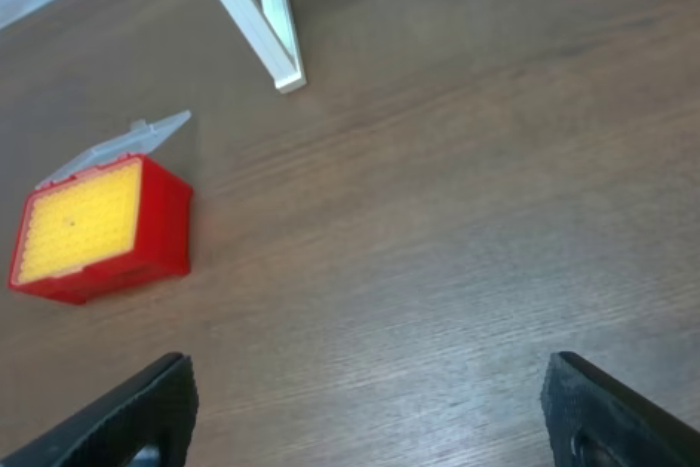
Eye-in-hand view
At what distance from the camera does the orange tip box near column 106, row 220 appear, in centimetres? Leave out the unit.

36.2

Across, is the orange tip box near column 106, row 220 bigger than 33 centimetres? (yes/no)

No.

